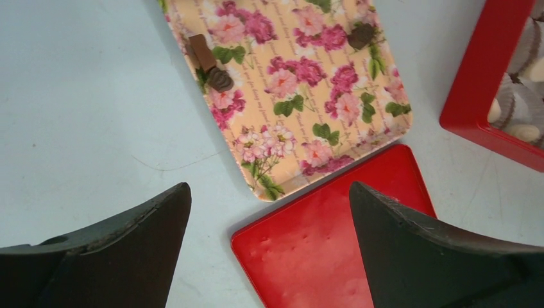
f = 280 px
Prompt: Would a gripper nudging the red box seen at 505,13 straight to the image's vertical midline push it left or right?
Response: left

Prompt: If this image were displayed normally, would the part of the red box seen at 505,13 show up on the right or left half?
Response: right

